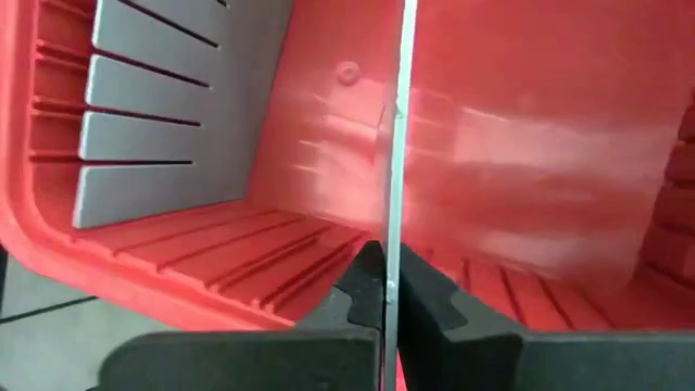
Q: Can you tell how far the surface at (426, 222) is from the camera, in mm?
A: 243 millimetres
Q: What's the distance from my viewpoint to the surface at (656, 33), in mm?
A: 205 millimetres
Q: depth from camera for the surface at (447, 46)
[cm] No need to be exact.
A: 23 centimetres
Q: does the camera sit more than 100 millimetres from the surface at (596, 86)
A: Yep
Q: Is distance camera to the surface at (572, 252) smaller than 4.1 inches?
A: Nope
